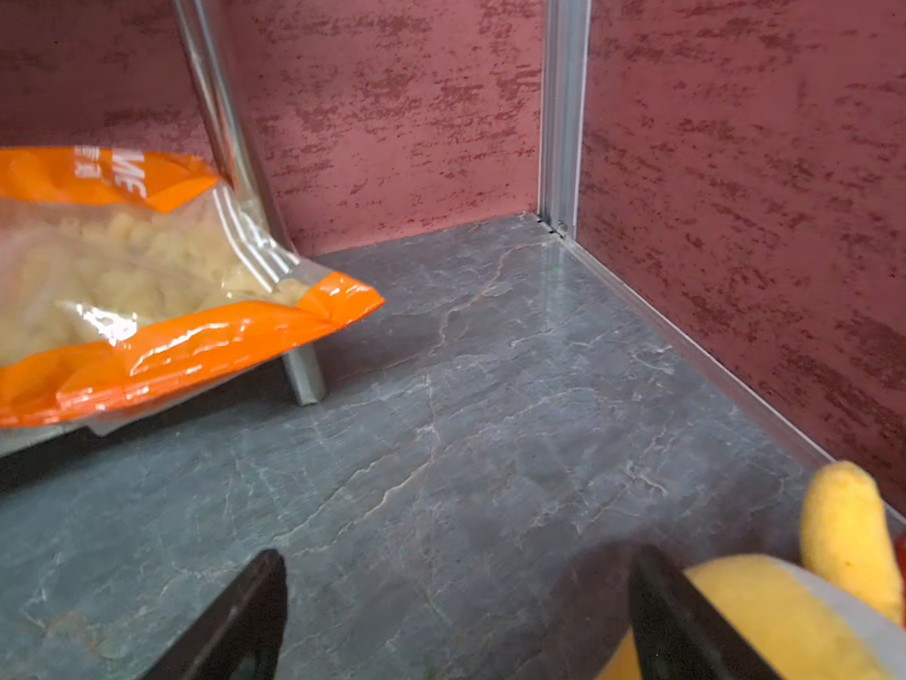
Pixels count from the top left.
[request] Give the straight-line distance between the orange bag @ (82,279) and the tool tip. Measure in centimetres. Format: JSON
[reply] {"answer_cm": 19.7}
